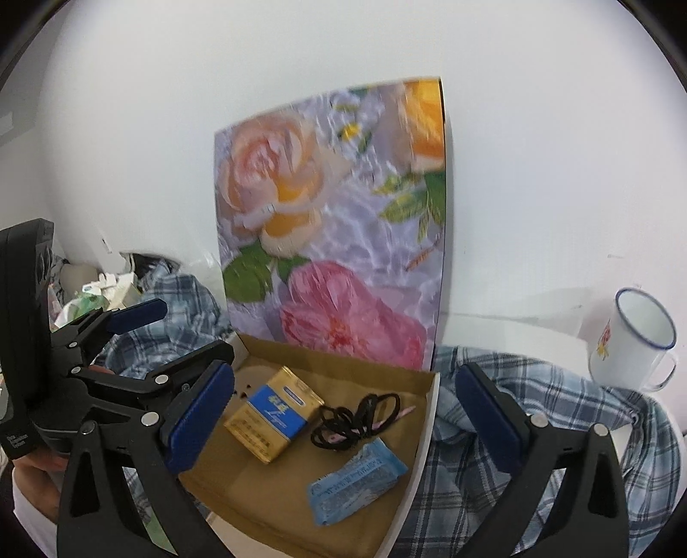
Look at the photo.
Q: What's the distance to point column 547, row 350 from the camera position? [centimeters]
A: 25.6 centimeters or so.
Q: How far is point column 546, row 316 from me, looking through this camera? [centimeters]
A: It's about 28.9 centimeters away.
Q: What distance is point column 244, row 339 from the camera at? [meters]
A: That's 0.305 meters.
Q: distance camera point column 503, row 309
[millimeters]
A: Roughly 314 millimeters.
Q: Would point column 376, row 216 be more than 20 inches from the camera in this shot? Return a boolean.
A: False
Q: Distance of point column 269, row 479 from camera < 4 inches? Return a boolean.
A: False
